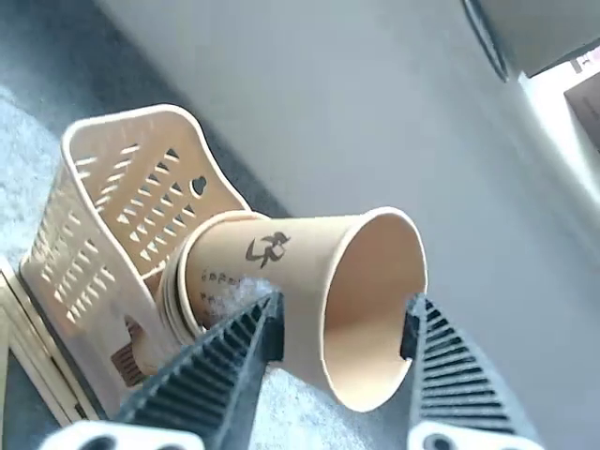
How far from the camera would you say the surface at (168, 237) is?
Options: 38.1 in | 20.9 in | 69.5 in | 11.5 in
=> 11.5 in
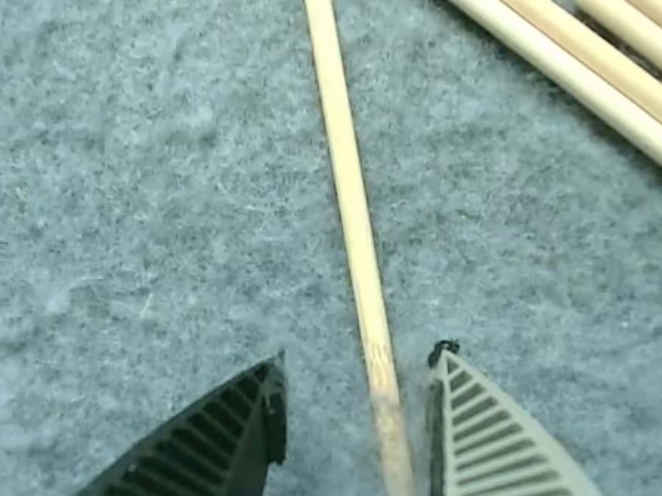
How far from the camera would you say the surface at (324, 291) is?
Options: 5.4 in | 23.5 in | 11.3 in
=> 5.4 in
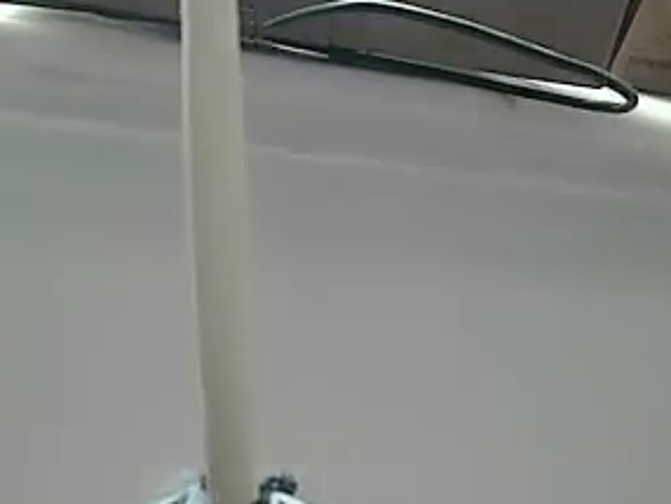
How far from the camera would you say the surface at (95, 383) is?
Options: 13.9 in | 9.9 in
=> 13.9 in
